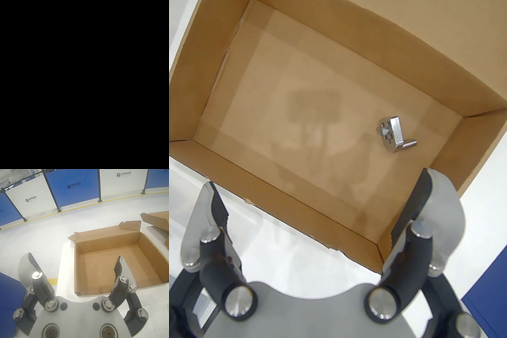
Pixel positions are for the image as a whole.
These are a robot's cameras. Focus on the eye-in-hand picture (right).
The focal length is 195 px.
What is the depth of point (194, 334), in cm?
6.4
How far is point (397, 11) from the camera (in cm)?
16.9
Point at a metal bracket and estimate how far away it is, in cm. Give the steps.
Location: (395, 134)
Edge pixels: (388, 118), (403, 149)
Span in pixels = sqrt((403 - 388)^2 + (149 - 118)^2) = 34 px
True span: about 4.1 cm
Depth = focal length * true span / span in pixels = 195 * 4.1 / 34 = 23.5 cm
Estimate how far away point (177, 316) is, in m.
0.07
